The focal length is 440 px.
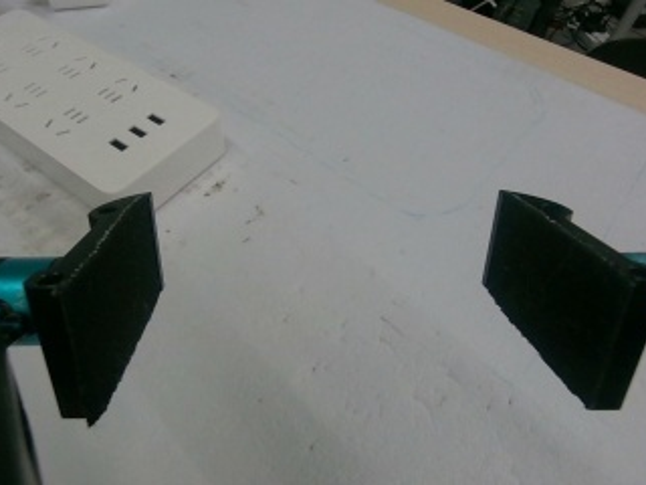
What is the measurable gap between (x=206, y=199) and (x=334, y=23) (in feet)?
0.74

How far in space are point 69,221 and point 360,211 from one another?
0.545ft

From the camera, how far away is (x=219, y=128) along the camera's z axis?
0.26 metres

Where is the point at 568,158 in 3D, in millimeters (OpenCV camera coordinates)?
(158, -54, 296)

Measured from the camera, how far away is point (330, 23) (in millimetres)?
386

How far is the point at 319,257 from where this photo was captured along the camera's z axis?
23.5cm

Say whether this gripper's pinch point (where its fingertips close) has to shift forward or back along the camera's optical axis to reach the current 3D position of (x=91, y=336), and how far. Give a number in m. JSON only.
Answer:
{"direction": "back", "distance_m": 0.037}

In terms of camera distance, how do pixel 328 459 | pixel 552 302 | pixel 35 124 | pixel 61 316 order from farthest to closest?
pixel 35 124 > pixel 328 459 > pixel 552 302 > pixel 61 316

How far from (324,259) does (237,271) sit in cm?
4.6

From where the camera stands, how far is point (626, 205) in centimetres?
27.4

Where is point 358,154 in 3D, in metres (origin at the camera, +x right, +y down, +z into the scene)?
(0.022, -0.057, 0.286)

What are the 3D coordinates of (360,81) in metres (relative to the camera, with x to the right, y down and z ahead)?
(0.028, -0.122, 0.335)

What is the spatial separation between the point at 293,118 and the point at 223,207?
0.09 metres

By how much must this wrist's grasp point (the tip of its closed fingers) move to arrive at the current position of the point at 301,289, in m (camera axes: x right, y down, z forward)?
(-0.011, 0.018, 0.110)

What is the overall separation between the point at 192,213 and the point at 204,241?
2.2cm

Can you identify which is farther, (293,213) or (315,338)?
(293,213)

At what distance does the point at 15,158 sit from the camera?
0.26 m

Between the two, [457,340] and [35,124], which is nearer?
[457,340]

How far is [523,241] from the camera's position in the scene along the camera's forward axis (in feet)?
0.33

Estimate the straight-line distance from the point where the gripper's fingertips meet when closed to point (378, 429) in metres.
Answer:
0.10

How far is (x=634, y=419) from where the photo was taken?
19.7cm

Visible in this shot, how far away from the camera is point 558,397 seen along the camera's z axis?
200 mm

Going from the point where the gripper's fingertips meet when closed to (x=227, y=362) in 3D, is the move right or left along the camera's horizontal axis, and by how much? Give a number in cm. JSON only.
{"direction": "left", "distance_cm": 4.4}

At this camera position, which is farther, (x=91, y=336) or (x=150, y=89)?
(x=150, y=89)

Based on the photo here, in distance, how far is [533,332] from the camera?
98 mm

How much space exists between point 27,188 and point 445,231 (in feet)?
0.81

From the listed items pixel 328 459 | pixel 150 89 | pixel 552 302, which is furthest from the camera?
pixel 150 89
